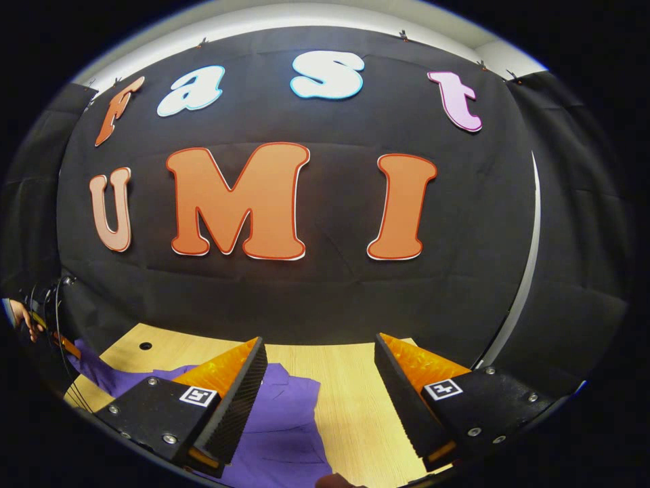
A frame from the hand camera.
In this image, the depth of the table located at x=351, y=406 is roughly 40.0 centimeters.
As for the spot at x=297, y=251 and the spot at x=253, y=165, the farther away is the spot at x=297, y=251.
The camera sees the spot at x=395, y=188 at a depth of 48.1 centimeters.
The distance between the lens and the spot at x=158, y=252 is 48.6 centimeters.
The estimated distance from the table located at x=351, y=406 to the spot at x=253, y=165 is 69.3 centimeters.
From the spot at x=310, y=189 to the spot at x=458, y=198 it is 40.1 centimeters.
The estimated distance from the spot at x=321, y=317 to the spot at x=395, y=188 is 45.7 centimeters.
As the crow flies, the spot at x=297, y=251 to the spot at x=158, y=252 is 40.7 centimeters.
